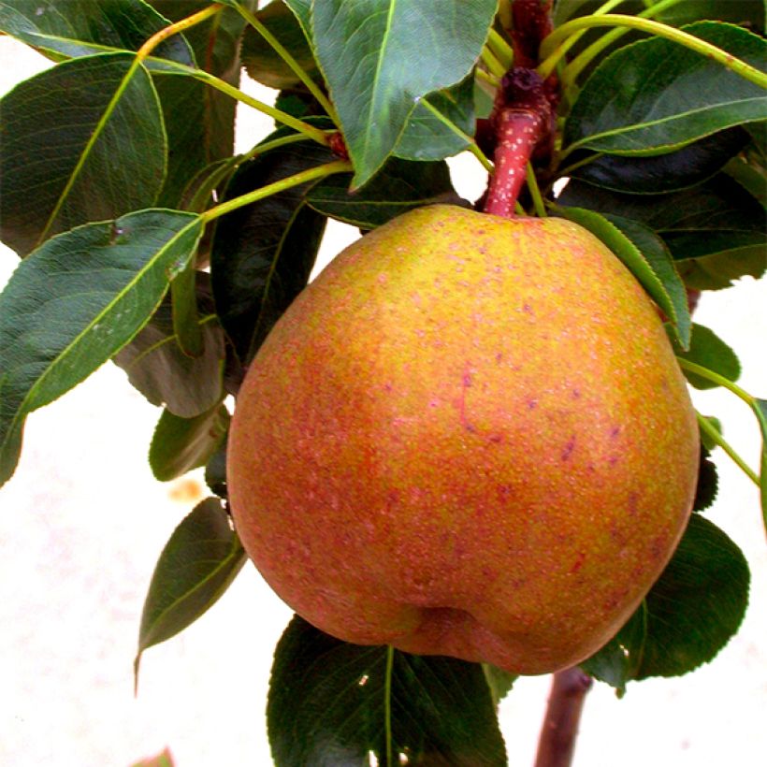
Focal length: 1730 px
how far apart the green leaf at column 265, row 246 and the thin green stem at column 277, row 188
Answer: 2.7 cm
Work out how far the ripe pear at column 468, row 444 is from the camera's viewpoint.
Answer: 27.4 cm
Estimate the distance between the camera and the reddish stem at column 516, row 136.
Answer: 32.4 cm
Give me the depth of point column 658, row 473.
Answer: 28.7 cm
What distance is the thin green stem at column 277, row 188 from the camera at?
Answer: 31.6 cm
